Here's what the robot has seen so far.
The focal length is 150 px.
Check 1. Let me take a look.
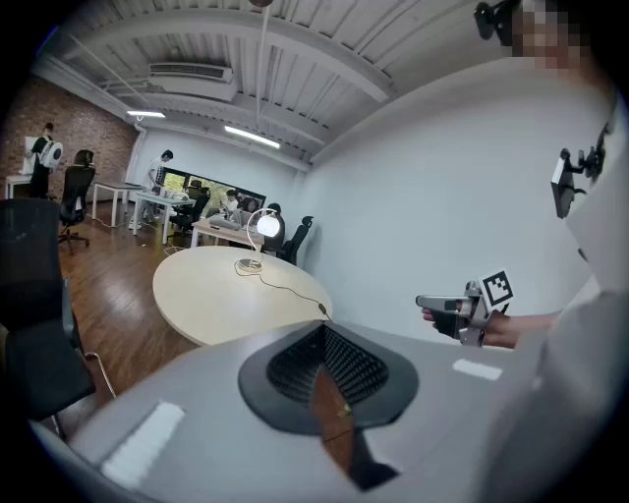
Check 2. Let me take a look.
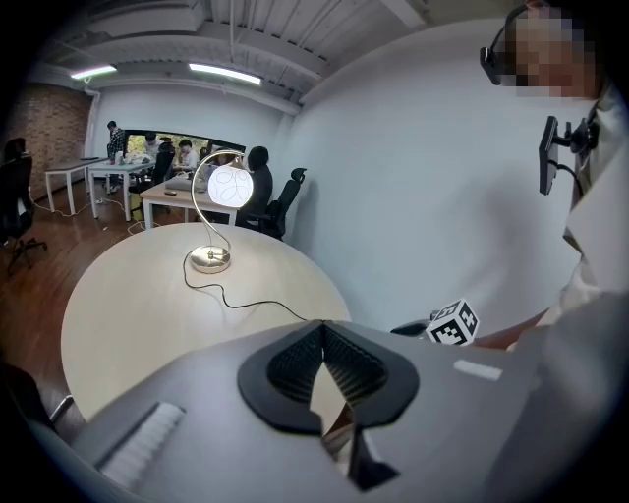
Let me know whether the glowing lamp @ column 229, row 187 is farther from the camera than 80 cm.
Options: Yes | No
No
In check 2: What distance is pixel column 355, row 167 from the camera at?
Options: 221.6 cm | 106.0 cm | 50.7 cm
106.0 cm
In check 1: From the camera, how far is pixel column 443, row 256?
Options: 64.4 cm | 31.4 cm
64.4 cm
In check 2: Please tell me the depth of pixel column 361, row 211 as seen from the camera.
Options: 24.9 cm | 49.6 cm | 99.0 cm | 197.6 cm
99.0 cm
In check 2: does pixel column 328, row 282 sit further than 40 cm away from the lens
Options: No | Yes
Yes
